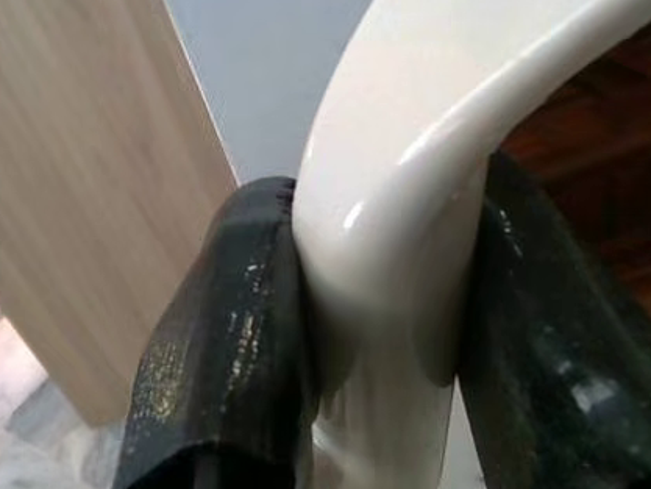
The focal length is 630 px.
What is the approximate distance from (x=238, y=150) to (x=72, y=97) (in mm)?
514

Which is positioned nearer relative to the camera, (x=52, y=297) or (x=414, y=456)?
(x=414, y=456)

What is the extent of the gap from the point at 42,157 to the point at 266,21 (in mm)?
606

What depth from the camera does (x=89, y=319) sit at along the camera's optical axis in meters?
1.00

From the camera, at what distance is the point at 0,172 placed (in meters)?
0.84

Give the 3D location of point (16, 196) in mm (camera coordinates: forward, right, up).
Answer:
(862, -432, 68)

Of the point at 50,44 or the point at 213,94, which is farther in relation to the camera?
the point at 50,44

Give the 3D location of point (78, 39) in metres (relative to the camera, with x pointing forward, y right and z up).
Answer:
(0.765, -0.309, 0.256)

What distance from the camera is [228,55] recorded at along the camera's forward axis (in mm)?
354

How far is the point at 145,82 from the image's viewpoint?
81.1 cm

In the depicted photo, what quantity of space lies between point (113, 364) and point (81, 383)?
6.6cm

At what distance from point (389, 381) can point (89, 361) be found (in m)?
1.07

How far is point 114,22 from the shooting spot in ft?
2.50

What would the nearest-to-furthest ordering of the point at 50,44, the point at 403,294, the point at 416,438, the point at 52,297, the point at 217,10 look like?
the point at 403,294 → the point at 416,438 → the point at 217,10 → the point at 50,44 → the point at 52,297

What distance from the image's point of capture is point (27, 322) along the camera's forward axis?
981 mm

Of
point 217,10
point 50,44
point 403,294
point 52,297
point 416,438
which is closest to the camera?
point 403,294

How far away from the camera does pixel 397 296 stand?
65 mm

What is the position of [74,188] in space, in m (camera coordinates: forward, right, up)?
(0.873, -0.355, 0.080)

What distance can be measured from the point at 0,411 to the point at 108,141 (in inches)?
27.91

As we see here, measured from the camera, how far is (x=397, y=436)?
89 millimetres

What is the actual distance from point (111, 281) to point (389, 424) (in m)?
0.95

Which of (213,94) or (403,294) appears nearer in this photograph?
(403,294)

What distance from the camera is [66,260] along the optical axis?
934 millimetres
